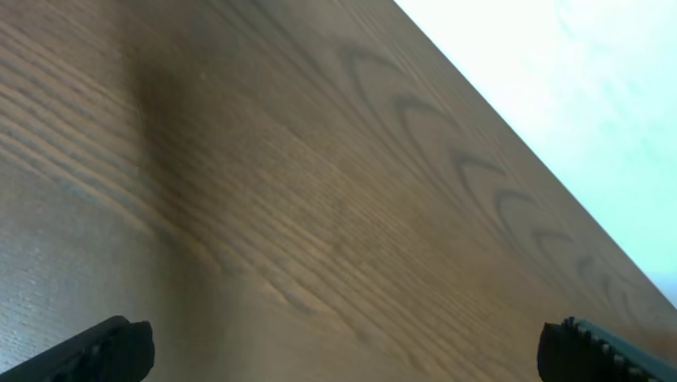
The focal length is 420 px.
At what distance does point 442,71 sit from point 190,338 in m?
0.41

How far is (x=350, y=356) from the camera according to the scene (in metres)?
0.43

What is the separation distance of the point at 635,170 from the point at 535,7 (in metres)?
0.30

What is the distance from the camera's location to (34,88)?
0.30 meters

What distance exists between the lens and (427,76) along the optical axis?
515 millimetres

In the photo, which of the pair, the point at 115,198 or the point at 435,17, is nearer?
the point at 115,198

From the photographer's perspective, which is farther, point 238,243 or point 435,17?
point 435,17

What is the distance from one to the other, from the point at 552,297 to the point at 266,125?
51.6 centimetres

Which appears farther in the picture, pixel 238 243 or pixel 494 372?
pixel 494 372

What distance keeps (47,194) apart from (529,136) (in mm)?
575

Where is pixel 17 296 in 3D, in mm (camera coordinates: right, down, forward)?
(-219, 72, 291)

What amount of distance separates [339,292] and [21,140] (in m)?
0.29

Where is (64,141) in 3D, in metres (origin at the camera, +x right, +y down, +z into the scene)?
(-0.200, -0.036, 0.311)

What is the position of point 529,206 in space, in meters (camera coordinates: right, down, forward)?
(0.282, 0.023, 0.617)

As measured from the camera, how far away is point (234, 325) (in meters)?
0.37

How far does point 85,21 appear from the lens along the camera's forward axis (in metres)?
0.32

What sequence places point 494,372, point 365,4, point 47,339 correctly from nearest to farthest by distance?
point 47,339
point 365,4
point 494,372

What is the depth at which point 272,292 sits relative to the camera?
1.284 ft

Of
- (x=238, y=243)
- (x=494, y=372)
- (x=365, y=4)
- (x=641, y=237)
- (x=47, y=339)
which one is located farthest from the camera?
(x=641, y=237)

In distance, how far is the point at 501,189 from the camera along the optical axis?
0.58 meters

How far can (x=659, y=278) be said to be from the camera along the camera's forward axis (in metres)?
0.81

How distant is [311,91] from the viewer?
425mm

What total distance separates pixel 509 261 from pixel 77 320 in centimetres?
51.1
